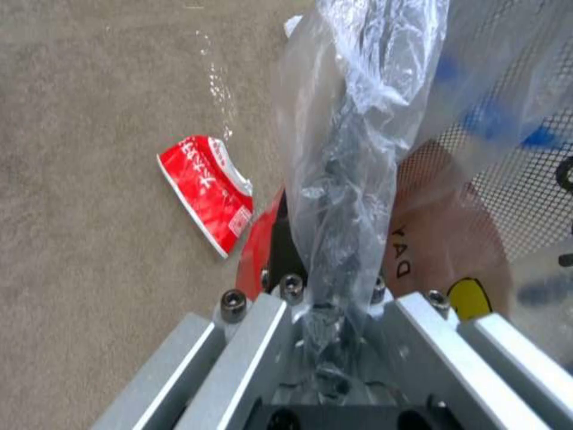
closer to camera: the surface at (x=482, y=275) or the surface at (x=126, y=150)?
the surface at (x=482, y=275)

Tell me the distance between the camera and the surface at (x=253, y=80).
59.2 cm

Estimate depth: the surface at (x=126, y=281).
43.6 cm

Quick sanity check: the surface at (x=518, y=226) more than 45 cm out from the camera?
no

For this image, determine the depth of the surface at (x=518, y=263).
19.2 cm

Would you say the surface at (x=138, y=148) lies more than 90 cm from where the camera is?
no

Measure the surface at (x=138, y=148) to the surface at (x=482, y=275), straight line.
49.3 cm

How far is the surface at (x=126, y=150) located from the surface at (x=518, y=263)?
51.9 cm

